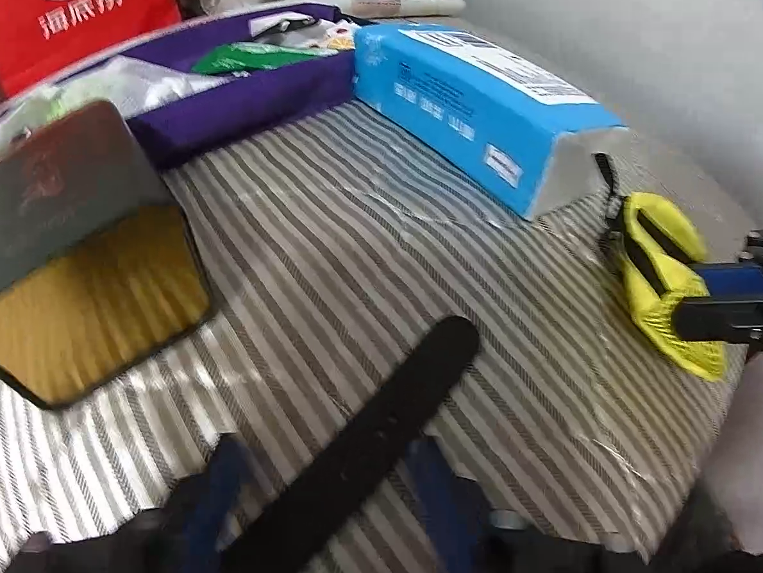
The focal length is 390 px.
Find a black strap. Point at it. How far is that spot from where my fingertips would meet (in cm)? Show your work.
Where the fingertips would meet: at (326, 446), depth ≈ 13.1 cm
Black strap: at (353, 457), depth ≈ 12.1 cm
Ahead = object depth - fingertip depth = 12.1 - 13.1 = -1.0 cm
Right of the fingertips ≈ 0.9 cm
Down from the fingertips ≈ 0.1 cm
Distance = √(ahead² + right² + down²) = √((-1.0)² + 0.9² + 0.1²) = 1.3 cm
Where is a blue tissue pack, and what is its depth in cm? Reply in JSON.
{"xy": [475, 104], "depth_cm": 15.4}
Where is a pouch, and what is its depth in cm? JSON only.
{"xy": [660, 276], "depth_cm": 11.6}
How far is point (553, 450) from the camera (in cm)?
12.1
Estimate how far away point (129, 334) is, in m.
0.125
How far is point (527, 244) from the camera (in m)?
0.171
